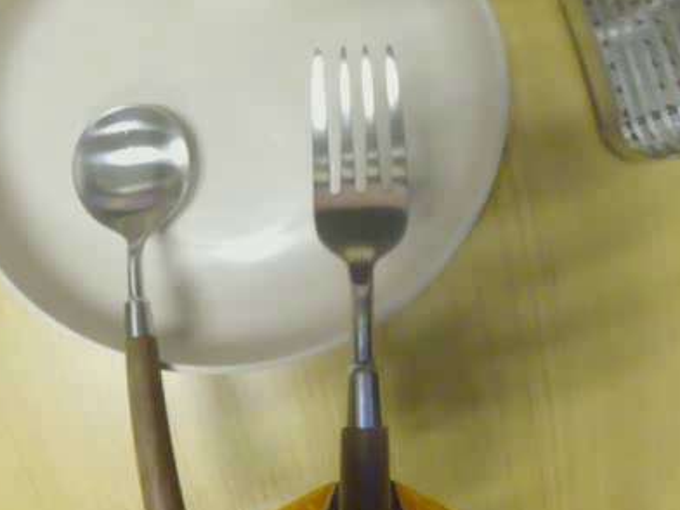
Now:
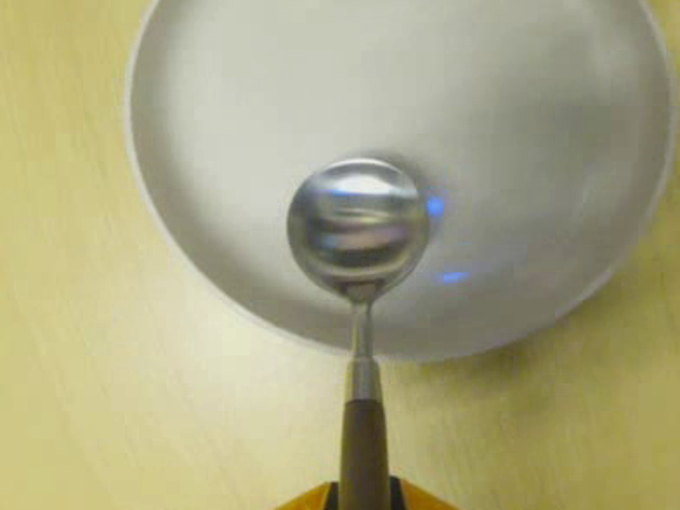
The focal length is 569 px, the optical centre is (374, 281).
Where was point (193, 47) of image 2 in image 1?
[37, 33]
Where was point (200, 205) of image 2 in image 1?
[11, 192]
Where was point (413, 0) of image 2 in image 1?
out of view
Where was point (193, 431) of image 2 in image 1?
out of view
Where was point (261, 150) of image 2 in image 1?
[77, 140]
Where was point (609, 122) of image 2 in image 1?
[442, 135]
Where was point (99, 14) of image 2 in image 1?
out of view
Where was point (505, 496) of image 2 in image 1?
out of view
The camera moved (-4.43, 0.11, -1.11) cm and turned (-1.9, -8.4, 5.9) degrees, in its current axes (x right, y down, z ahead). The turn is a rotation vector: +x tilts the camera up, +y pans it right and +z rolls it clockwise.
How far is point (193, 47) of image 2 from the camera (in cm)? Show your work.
Match in image 1: (37, 33)
Lens distortion: too large to triangulate
Depth by eye ≈ 19.8 cm
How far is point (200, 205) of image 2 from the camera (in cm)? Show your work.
Match in image 1: (11, 192)
Lens distortion: too large to triangulate
Depth by eye ≈ 20.4 cm
